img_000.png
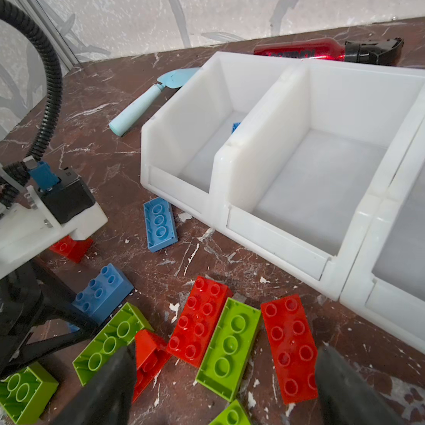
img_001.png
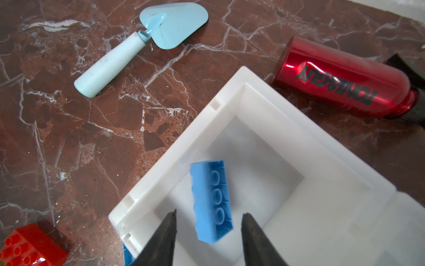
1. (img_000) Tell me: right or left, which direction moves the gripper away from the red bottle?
left
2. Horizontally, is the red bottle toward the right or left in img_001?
right
